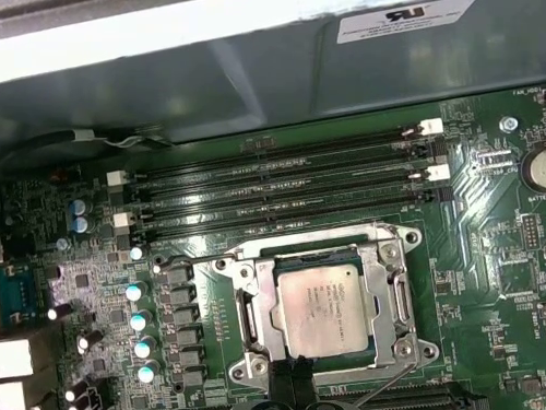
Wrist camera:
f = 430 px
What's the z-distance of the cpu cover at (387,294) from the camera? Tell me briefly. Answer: Maybe 20.5cm.
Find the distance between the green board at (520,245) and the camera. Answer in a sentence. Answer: The depth is 20.7cm.
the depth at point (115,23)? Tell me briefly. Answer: Estimated at 6.7cm.
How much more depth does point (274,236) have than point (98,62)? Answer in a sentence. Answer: My estimate is 14.5cm.
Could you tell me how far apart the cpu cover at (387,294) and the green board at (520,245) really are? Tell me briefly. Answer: Straight line: 6.7cm.
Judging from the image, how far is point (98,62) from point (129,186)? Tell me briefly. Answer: Around 14.6cm, point to point.
